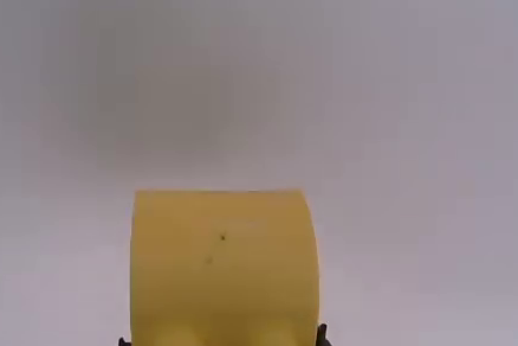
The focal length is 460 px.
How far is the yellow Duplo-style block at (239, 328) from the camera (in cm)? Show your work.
True size: about 3.1 cm
Edges: (131, 328), (316, 328)
Apparent size = 316 - 131 = 185 px
Distance from the camera = focal length * true size / apparent size = 460 * 3.1 / 185 = 7.7 cm
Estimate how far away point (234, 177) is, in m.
0.161
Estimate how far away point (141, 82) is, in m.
0.143
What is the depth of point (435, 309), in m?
0.201
